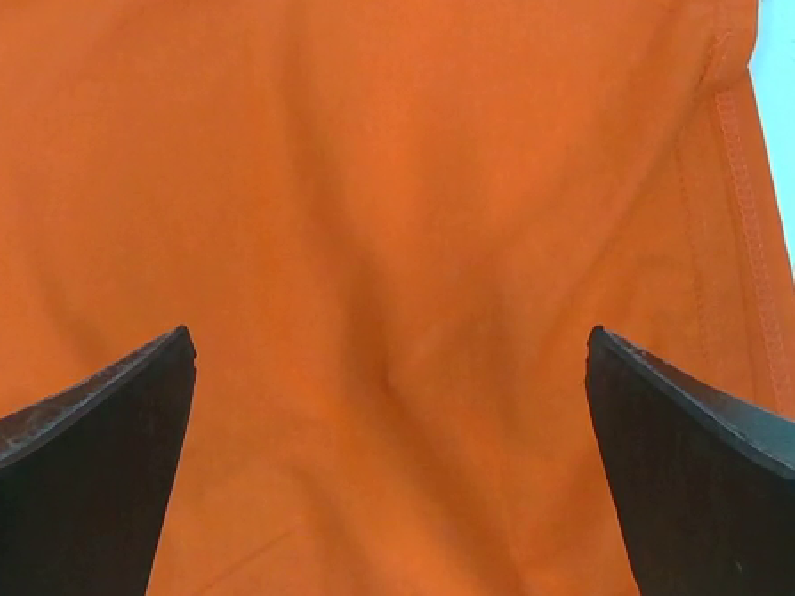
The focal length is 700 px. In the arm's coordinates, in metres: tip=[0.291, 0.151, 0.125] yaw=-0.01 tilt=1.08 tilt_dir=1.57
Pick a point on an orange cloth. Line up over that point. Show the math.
Orange cloth: at (377, 104)
Where the gripper would land: (392, 373)
Offset right in the picture ≈ -0.006 m
Offset up in the picture ≈ 0.104 m
Picture right, in the arm's axes = (cos(yaw), sin(yaw)) = (cos(-0.01), sin(-0.01)) = (1.000, -0.010)
Picture up, in the arm's axes = (-sin(yaw), cos(yaw)) = (0.010, 1.000)
Move = offset right * picture right + offset up * picture up = -0.006 * (1.000, -0.010) + 0.104 * (0.010, 1.000) = (-0.005, 0.104) m
Goal = tip + move = (0.291, 0.151) + (-0.005, 0.104) = (0.286, 0.255) m
Distance to move = sqrt((-0.005)^2 + 0.104^2) = 0.104 m
Lined up before moving (within 0.02 m)? 0.104 >= 0.02, so no
